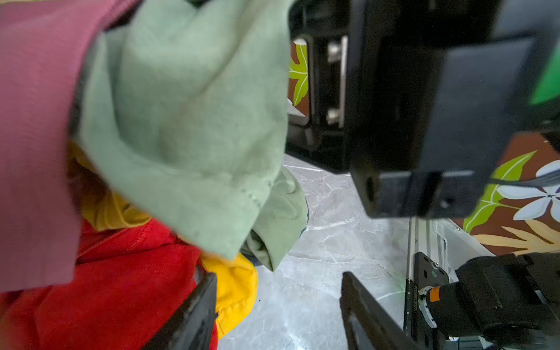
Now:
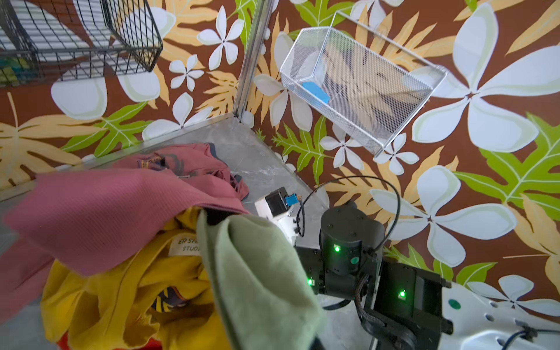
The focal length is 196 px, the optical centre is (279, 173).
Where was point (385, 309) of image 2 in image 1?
moved
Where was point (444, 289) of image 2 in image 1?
moved
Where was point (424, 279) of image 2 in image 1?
moved
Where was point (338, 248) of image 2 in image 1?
moved
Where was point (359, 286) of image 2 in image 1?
moved
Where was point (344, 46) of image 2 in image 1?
out of view
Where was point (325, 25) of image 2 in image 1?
out of view
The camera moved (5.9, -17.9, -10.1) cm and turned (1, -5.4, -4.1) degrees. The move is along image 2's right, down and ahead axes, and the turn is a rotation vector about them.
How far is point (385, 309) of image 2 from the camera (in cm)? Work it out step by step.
In image 1: it moved, so can't triangulate
Estimated depth ≈ 22.0 cm
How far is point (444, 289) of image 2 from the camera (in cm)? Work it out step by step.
In image 1: it moved, so can't triangulate
Estimated depth ≈ 21.8 cm
